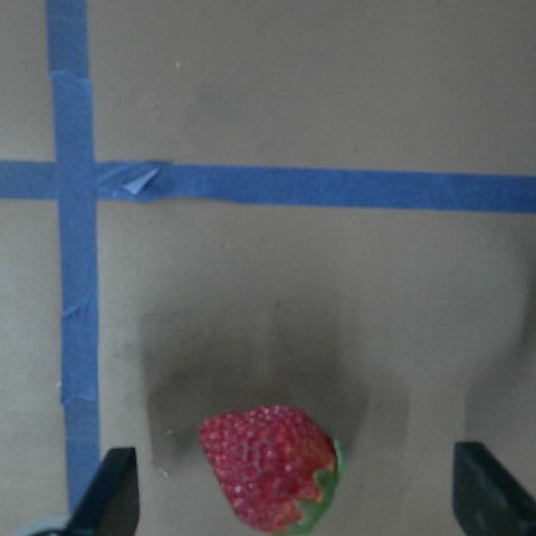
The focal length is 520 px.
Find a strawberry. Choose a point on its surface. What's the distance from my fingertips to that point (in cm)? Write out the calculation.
Where the fingertips would meet: pixel (292, 456), depth: about 16.0 cm
Strawberry: pixel (277, 466), depth: about 13.0 cm
Ahead = object depth - fingertip depth = 13.0 - 16.0 = -3.0 cm
Right of the fingertips: about -0.6 cm
Down from the fingertips: about -0.8 cm
Distance = sqrt(ahead^2 + right^2 + down^2) = sqrt((-3.0)^2 + (-0.6)^2 + (-0.8)^2) = 3.2 cm
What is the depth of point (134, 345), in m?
0.147
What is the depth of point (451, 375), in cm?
15.1
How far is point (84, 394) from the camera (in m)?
0.150
